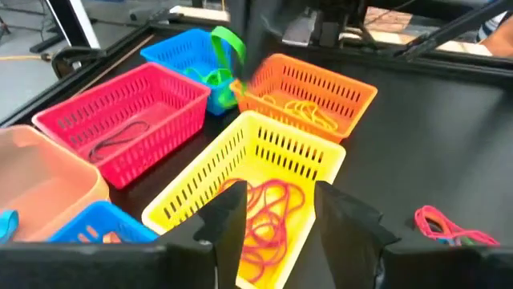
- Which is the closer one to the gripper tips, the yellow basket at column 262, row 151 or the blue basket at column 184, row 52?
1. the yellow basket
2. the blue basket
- 1
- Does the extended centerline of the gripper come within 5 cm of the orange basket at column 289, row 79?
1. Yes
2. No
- 1
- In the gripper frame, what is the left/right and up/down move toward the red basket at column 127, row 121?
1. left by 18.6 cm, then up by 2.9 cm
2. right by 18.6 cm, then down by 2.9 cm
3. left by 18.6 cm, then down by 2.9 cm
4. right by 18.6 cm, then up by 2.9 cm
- 3
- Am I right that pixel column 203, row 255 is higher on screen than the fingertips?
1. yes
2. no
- 2
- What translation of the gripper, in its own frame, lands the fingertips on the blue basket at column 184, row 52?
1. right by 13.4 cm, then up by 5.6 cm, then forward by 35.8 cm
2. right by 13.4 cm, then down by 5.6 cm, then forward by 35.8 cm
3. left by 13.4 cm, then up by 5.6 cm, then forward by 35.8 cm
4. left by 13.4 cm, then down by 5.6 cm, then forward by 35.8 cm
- 3
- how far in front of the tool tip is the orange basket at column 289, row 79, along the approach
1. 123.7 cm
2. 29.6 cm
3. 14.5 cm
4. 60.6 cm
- 2
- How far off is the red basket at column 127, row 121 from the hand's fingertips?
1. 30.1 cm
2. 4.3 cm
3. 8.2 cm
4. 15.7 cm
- 1
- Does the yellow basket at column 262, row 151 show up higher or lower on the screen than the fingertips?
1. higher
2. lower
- 1
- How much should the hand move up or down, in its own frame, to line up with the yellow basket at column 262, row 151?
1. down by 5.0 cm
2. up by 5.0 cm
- 1
